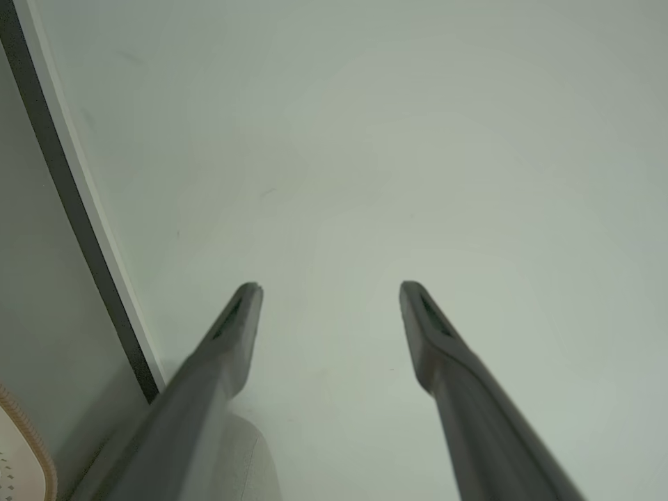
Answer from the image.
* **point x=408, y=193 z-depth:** 55.8 cm
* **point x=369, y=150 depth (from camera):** 52.8 cm
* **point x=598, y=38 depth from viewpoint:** 45.6 cm
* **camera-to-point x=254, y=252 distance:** 61.2 cm
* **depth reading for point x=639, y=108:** 49.1 cm
